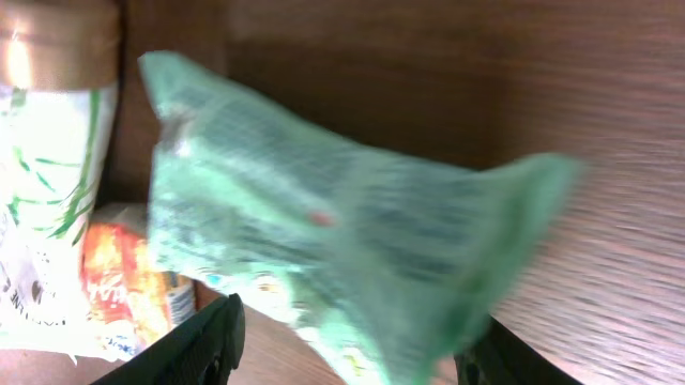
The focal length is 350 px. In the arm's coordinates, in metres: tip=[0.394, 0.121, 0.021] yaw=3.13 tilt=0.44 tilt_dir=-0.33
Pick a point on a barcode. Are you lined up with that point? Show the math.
Barcode: pixel (179, 298)
Spot straight below the gripper: (373, 270)
Gap right in the picture ≈ -0.083 m
Gap up in the picture ≈ -0.027 m
Picture right, in the arm's axes = (cos(yaw), sin(yaw)) = (cos(3.13), sin(3.13)) = (-1.000, 0.012)
Picture up, in the arm's axes = (-sin(yaw), cos(yaw)) = (-0.012, -1.000)
Move = gap right × picture right + gap up × picture up = -0.083 × (-1.000, 0.012) + (-0.027) × (-0.012, -1.000) = (0.083, 0.026) m
Target = tip + move = (0.394, 0.121) + (0.083, 0.026) = (0.477, 0.147) m
Distance to move = √(0.083² + 0.026²) = 0.087 m
Lined up (within 0.02 m)? 0.087 ≥ 0.02, so no
